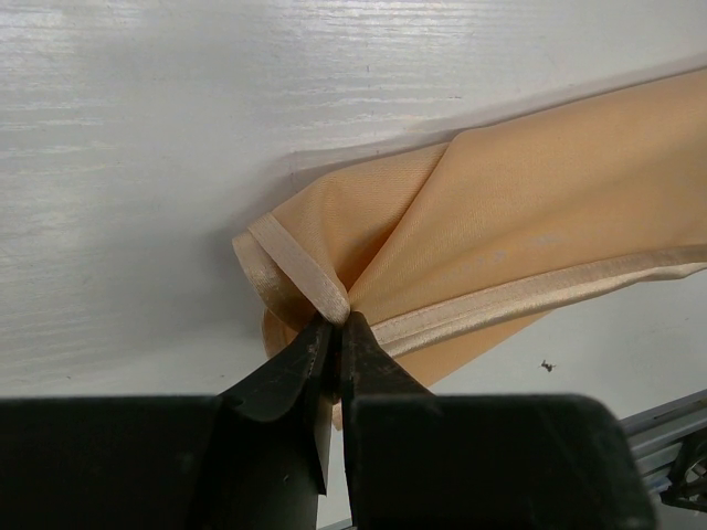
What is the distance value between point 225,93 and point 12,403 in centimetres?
11.3

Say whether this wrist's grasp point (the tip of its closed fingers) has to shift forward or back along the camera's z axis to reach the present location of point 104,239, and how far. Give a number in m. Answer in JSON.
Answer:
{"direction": "back", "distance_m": 0.018}

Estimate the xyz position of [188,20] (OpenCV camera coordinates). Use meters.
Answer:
(-0.046, -0.068, 0.116)

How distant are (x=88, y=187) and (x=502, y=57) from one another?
0.144 meters

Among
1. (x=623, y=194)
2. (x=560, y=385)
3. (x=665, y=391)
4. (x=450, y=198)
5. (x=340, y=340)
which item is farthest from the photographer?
(x=665, y=391)

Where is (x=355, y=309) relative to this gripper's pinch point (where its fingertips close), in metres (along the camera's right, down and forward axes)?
(0.005, -0.003, 0.001)

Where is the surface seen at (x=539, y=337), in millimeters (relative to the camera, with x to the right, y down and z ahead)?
(96, 35, 227)

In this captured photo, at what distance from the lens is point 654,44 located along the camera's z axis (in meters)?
0.178

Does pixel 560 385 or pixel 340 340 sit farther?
pixel 560 385

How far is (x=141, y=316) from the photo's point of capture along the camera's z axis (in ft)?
0.478

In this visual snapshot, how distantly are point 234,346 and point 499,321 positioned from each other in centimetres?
10.6

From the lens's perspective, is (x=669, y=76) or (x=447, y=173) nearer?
(x=447, y=173)

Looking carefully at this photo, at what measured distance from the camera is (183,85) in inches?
4.81

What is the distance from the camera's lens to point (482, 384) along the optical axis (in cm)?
23.0

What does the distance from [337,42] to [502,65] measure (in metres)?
0.064

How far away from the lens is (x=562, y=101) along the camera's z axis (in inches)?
6.82

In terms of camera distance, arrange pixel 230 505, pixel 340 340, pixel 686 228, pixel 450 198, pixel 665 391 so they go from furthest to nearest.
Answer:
1. pixel 665 391
2. pixel 686 228
3. pixel 450 198
4. pixel 340 340
5. pixel 230 505

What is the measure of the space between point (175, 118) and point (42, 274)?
0.062m

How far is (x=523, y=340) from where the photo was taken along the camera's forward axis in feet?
0.735

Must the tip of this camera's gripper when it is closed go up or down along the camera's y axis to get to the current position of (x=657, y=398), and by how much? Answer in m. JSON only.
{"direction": "down", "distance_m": 0.076}

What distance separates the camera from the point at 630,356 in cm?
27.0

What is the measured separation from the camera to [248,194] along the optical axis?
0.142 meters

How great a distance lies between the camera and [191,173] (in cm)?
13.3

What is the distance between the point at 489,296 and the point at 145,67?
14.1 centimetres

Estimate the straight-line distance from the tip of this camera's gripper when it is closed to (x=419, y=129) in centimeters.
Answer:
7.3

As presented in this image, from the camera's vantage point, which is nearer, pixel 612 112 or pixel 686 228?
pixel 612 112

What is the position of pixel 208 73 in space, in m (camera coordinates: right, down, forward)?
(-0.043, -0.057, 0.123)
